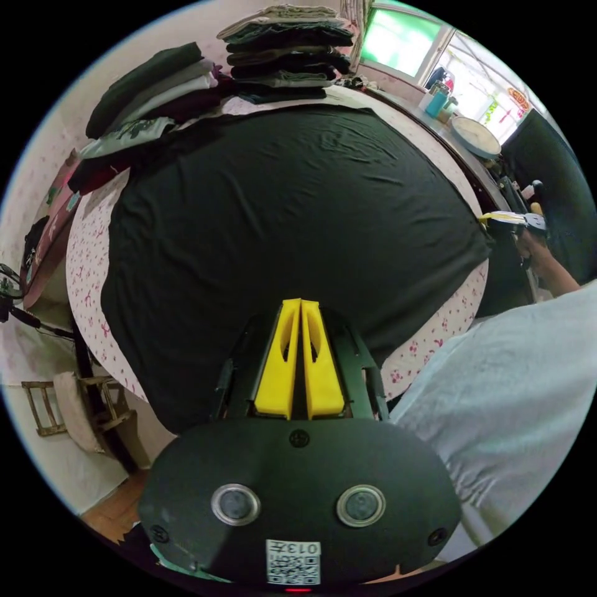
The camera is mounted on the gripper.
estimated depth of the point at (226, 303) - 7.1 inches
the point at (222, 210) → the point at (322, 204) length - 5.4 inches
the point at (295, 250) depth - 7.9 inches
straight-line distance the point at (418, 284) to the point at (280, 279) - 7.3 inches
